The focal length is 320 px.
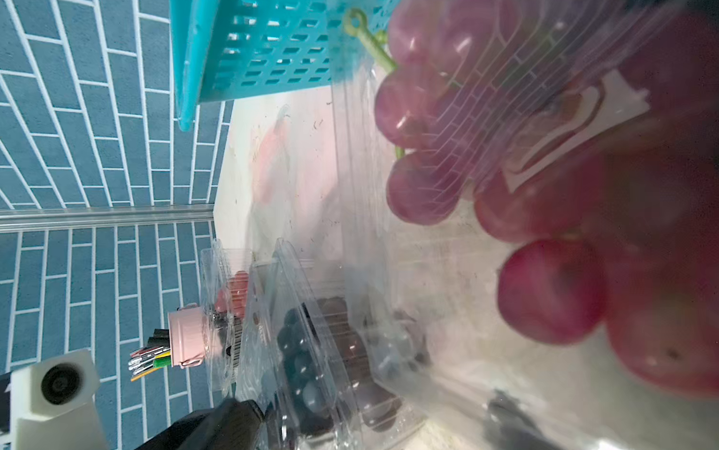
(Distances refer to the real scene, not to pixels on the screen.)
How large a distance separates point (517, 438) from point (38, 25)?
0.61 m

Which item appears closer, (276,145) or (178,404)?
(276,145)

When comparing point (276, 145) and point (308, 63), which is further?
point (276, 145)

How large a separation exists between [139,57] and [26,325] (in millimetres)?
550

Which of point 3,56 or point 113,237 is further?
point 113,237

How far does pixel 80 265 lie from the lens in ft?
2.30

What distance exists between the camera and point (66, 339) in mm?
643

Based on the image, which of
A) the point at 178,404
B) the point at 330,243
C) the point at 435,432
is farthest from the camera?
the point at 178,404

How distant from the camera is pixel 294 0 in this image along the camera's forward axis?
12.6 cm

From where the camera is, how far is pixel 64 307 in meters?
0.66

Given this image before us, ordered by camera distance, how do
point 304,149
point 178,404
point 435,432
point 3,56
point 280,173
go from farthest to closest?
1. point 178,404
2. point 3,56
3. point 280,173
4. point 304,149
5. point 435,432

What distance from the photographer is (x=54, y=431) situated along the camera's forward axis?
6.93 inches

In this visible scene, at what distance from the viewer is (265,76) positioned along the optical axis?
0.17 m

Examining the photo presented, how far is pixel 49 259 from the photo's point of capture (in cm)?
68.1

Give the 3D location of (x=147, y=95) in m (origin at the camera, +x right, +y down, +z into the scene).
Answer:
(-0.352, -0.201, 0.529)

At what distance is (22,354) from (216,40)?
81.0cm

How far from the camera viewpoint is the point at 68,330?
0.65 metres

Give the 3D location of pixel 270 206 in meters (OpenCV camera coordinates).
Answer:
(-0.112, -0.021, 0.405)

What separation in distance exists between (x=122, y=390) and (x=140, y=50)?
23.63 inches

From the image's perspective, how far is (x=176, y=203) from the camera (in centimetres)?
83.1

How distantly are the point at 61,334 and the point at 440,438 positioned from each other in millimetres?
804

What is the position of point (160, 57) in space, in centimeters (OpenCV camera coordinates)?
(-30.1, -23.6, 48.1)

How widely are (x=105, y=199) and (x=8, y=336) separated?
29.3cm
